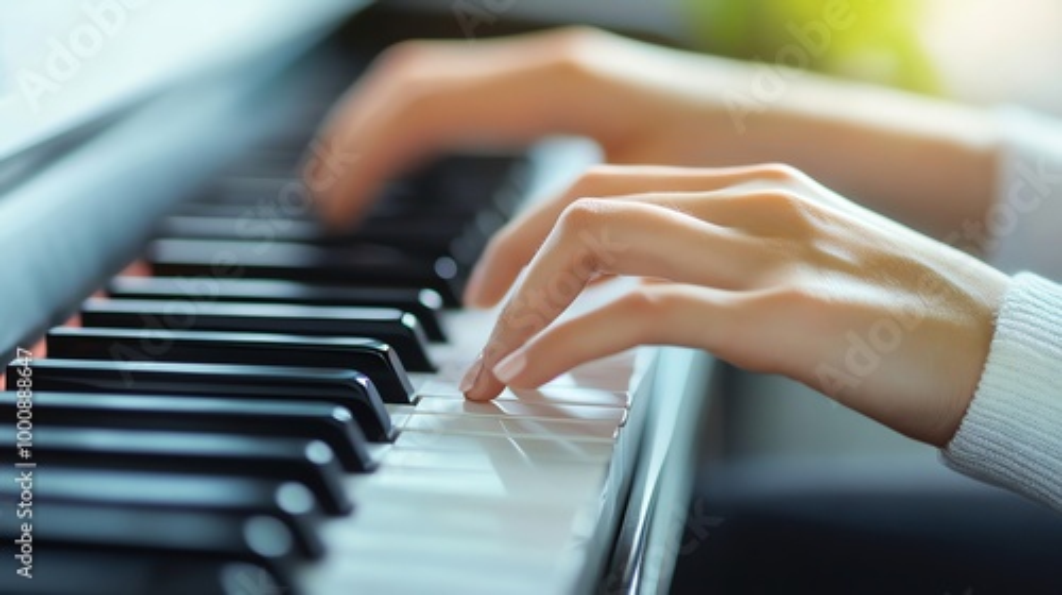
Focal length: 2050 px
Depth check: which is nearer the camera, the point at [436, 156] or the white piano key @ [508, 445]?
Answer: In the comparison between the point at [436, 156] and the white piano key @ [508, 445], the closer to the camera is the white piano key @ [508, 445].
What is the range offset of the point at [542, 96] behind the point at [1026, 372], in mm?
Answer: The distance from the camera to the point at [542, 96] exceeds that to the point at [1026, 372] by 185 mm.
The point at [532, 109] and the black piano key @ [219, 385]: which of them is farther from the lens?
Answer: From the camera's viewpoint, the farther of the point at [532, 109] and the black piano key @ [219, 385] is the point at [532, 109].
